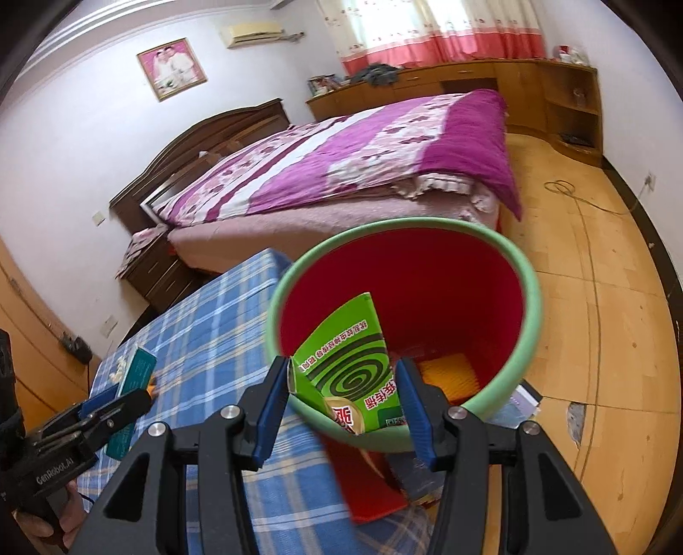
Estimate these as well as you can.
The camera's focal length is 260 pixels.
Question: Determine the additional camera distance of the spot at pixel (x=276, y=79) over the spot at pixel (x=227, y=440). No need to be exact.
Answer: 86 in.

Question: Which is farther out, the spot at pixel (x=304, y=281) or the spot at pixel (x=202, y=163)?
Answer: The spot at pixel (x=202, y=163).

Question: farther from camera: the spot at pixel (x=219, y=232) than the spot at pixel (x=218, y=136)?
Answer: No.

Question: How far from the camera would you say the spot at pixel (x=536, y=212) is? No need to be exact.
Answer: 39 in.

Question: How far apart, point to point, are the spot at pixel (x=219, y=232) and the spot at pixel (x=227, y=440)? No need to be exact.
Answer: 46 in.

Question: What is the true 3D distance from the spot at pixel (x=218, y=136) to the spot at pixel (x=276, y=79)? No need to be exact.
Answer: 48 in.

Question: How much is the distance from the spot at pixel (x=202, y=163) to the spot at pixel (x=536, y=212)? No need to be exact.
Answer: 95 in.

